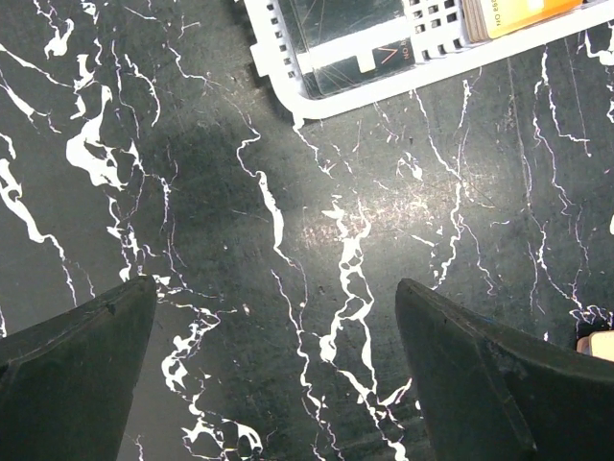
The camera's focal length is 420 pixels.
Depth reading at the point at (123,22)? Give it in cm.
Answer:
21.9
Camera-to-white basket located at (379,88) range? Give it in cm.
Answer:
20.8
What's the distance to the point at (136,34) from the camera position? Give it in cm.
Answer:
22.2
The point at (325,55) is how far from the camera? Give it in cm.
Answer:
21.9
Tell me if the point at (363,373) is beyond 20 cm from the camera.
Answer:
Yes.
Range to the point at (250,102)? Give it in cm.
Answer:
23.9
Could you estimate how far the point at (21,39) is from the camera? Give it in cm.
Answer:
21.4
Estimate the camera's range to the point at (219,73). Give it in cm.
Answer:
23.3
